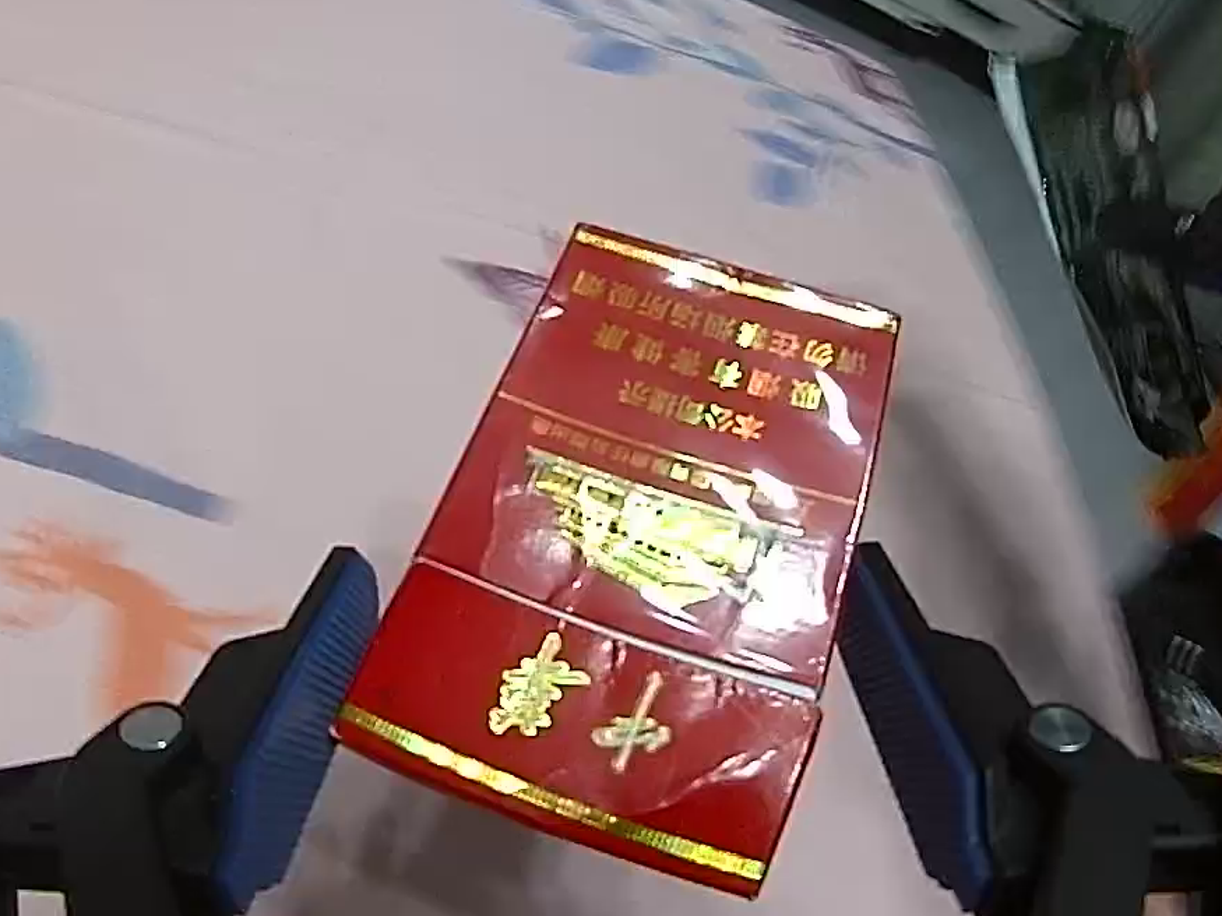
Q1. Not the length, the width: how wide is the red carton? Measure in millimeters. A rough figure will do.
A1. Approx. 57 millimetres.

